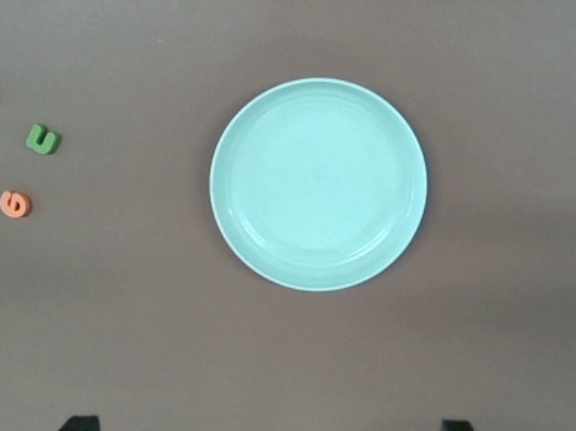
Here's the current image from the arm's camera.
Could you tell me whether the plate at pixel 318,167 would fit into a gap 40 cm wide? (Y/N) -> Y
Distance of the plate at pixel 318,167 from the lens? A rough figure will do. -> 54 cm
